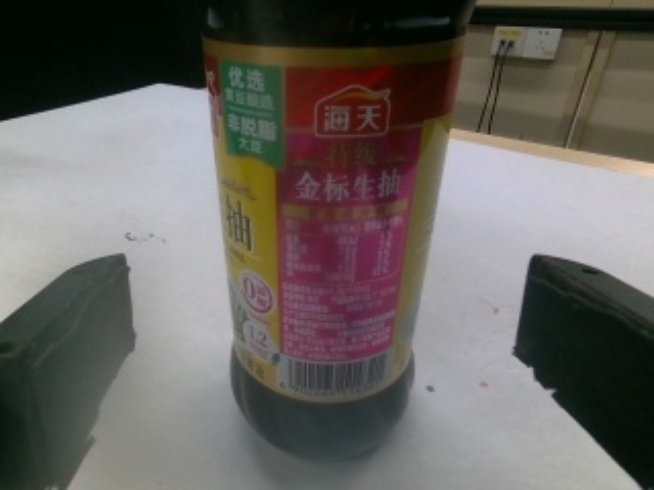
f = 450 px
Estimate, in the real 3D scene, the distance from the spot at pixel 325,96 to the spot at pixel 563,90. Report lengths in metres. A rough figure will do.
approx. 1.51 m
What's the distance from my viewpoint to the spot at pixel 540,109? Report lengths in metres. A rough figure will do.
approx. 1.42 m
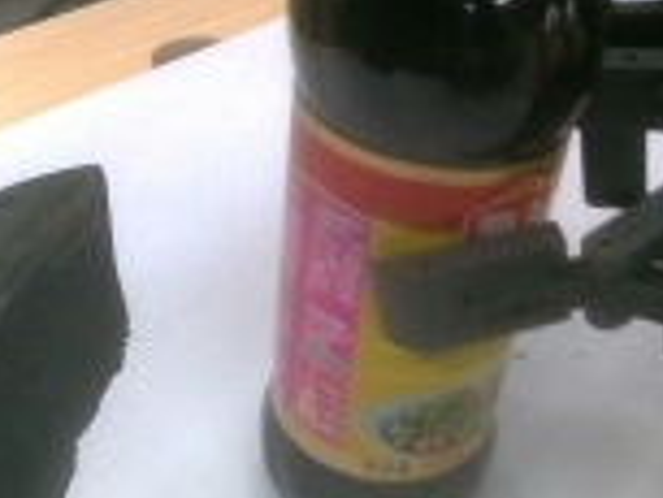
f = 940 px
Estimate, in the real 3D scene, the distance from the spot at pixel 110,106 to the spot at pixel 496,287. Report lengths in metres. A rough figure will do.
approx. 0.28 m
What's the distance from my viewpoint to the spot at pixel 496,287? Report lengths in metres. A rough figure will do.
approx. 0.19 m
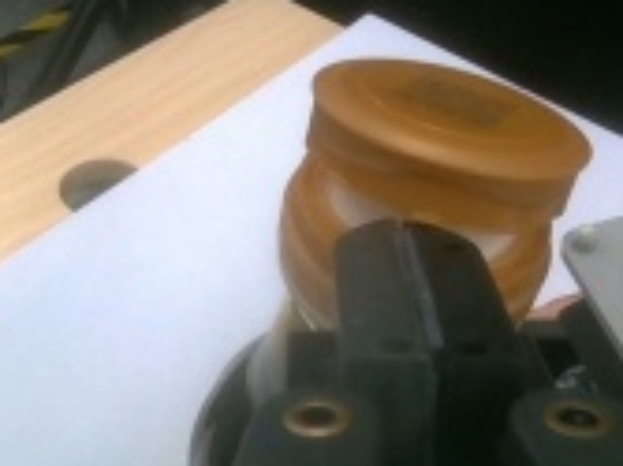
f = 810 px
Estimate, in the real 3D scene, the distance from the spot at pixel 598,169 to the spot at pixel 31,150. Report lengths in metres. A rough figure will do.
approx. 0.35 m
What's the distance from my viewpoint to the spot at pixel 31,150? Report lengths in metres. A rough figure will do.
approx. 0.48 m
